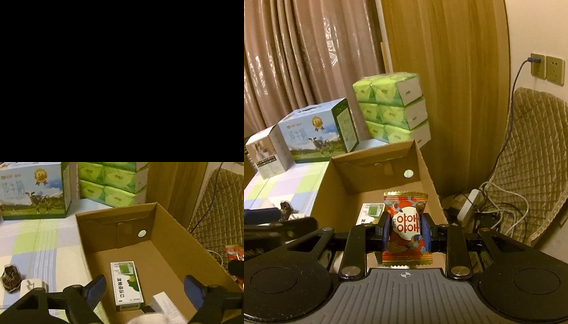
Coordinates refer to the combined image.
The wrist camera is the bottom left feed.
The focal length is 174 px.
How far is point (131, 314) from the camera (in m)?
0.335
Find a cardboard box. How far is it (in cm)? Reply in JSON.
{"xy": [174, 237], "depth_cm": 41.6}
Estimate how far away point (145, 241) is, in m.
0.523
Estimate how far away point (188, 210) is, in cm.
102.3
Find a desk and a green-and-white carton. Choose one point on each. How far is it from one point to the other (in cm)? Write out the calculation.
Desk: at (35, 242), depth ≈ 45.2 cm
Green-and-white carton: at (126, 283), depth ≈ 36.0 cm
Difference in the image plane ≈ 31.0 cm
Depth difference = 45.2 − 36.0 = 9.2 cm
Distance = √(difference in the image plane² + depth difference²) = √(31.0² + 9.2²) = 32.3 cm
